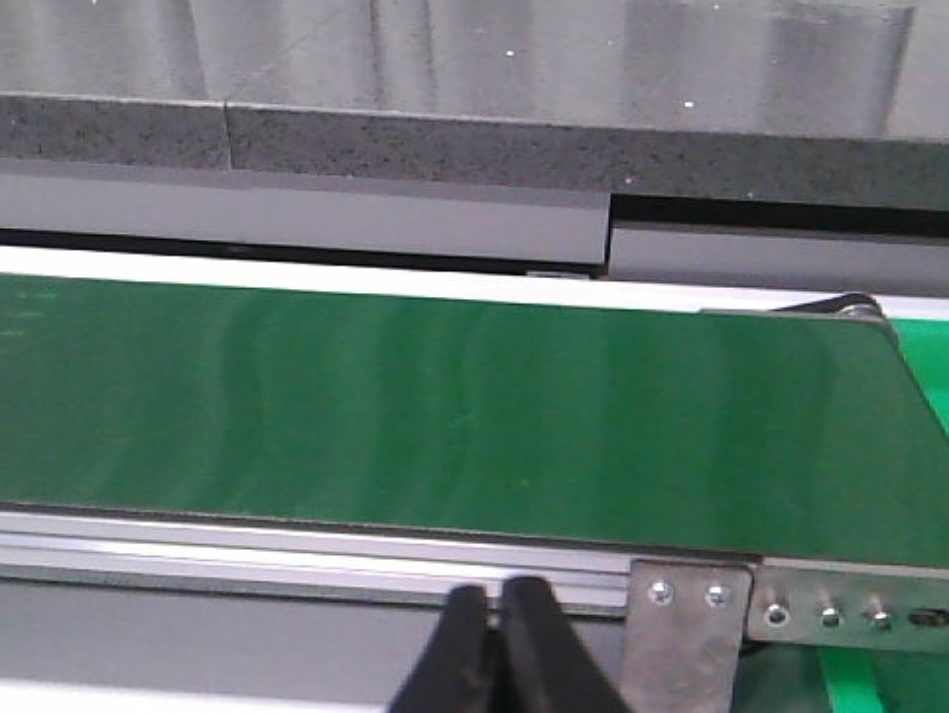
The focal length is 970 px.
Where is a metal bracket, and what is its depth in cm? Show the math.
Location: (688, 609)
Edge pixels: (625, 643), (737, 653)
Apparent size = √((737 − 625)² + (653 − 643)²) = 112 px
Physical size ≈ 3.2 cm
Distance = focal length × physical size ÷ apparent size = 970 × 3.2 ÷ 112 = 27.7 cm
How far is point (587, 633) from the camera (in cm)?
29.6
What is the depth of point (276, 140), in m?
0.548
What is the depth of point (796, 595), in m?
0.267
